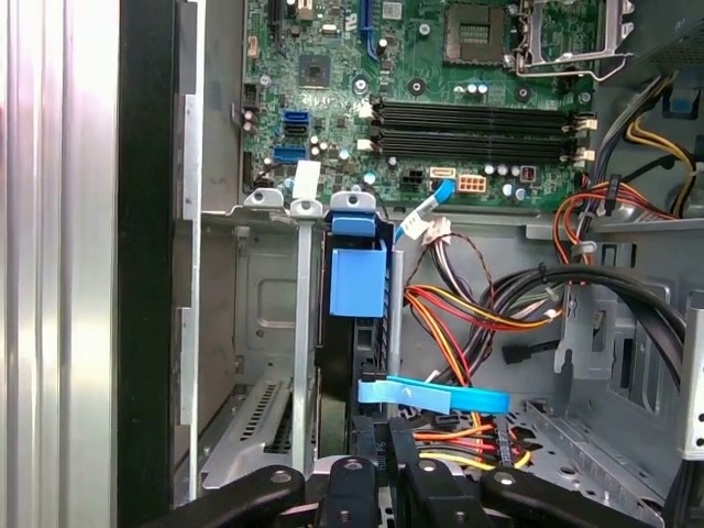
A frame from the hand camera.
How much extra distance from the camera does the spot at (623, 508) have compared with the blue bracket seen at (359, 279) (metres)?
0.034 meters

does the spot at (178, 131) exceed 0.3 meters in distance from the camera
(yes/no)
no

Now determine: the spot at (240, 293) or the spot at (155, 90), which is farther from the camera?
the spot at (240, 293)

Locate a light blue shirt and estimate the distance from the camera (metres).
not found

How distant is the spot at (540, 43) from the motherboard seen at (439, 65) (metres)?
0.070 meters

